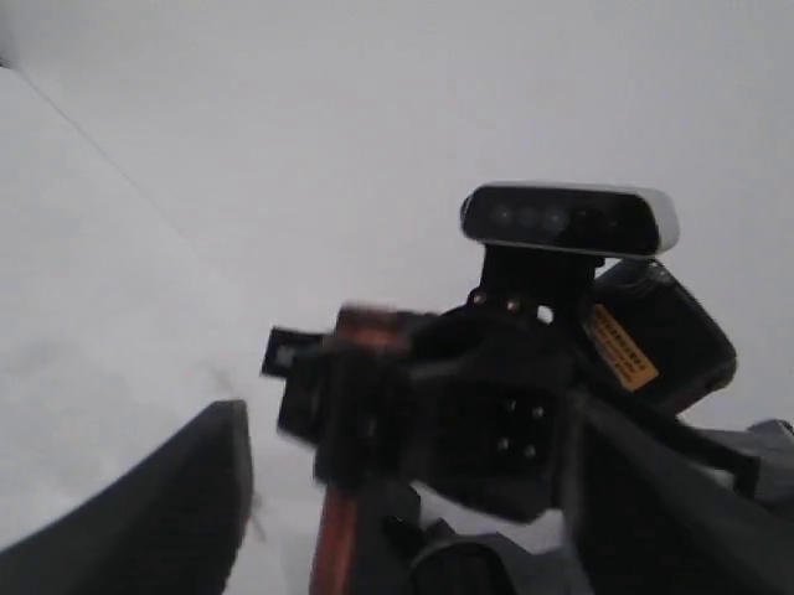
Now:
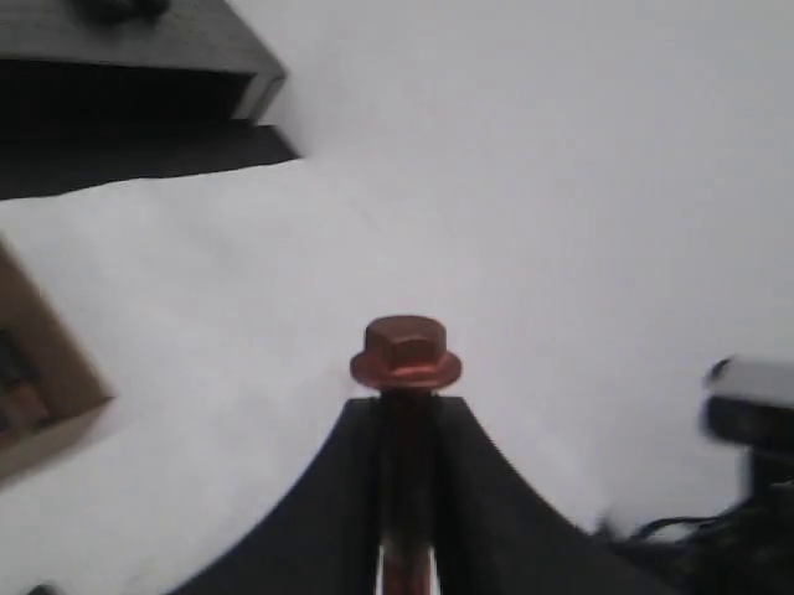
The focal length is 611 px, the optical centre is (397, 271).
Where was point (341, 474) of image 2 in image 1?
on the gripper
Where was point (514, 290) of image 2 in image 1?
[284, 190]
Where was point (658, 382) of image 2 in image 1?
[415, 274]
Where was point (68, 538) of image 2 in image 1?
out of view
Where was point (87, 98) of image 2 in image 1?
out of view
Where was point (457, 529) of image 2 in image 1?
on the gripper
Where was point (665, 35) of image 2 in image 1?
out of view
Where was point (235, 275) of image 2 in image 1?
out of view
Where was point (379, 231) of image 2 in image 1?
[136, 126]
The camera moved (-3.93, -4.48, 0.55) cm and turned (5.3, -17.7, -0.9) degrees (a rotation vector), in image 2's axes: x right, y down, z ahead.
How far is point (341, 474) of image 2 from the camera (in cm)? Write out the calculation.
In image 1: it moves with the camera, so can't triangulate
Depth by eye ≈ 8.6 cm
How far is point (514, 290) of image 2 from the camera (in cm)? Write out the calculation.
In image 1: (284, 190)
Lens distortion: small
With the camera's turn undone = (284, 190) rotated by (-5.3, 17.7, 0.9) degrees = (476, 248)
Disparity in y = 248 − 290 = -42 px
Pixels from centre = 248 − 271 = -23 px
Depth = (focal length × move down − pixels from centre × move ahead) / disparity = (611 × (-4.48) − (-23) × 0.55) / (-42) = (-2737.28 − (-12.65)) / (-42) = -2724.63 / (-42) = 64.9 cm
